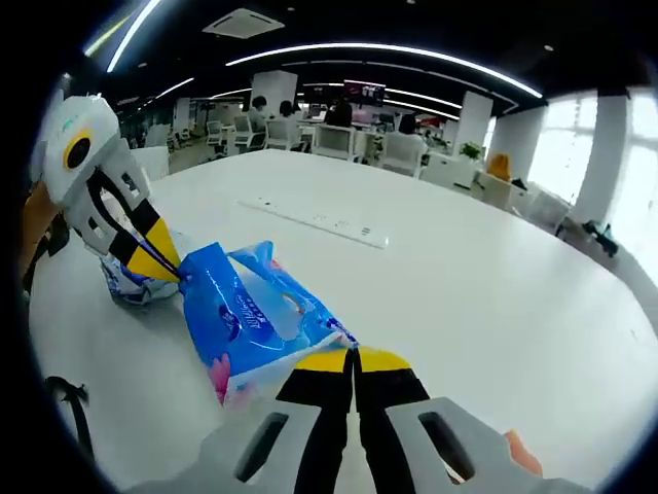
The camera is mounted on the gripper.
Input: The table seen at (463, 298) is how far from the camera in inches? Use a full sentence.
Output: From the viewpoint of this photo, the table seen at (463, 298) is 9.9 inches away.
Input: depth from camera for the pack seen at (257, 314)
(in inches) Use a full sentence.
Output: The range from the camera to the pack seen at (257, 314) is 4.3 inches.
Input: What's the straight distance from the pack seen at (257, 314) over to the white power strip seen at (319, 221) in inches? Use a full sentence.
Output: A straight line from the pack seen at (257, 314) to the white power strip seen at (319, 221) would be 10.8 inches long.
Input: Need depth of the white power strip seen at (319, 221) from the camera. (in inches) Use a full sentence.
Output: Along the camera's viewing axis, the white power strip seen at (319, 221) is 14.5 inches out.
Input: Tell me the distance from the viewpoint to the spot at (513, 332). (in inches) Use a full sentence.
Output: In camera coordinates, the spot at (513, 332) has a depth of 8.0 inches.
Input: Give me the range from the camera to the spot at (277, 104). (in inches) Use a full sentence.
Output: The estimated depth of the spot at (277, 104) from the camera is 162.3 inches.
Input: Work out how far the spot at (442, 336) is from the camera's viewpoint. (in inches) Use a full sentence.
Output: The range from the camera to the spot at (442, 336) is 7.8 inches.
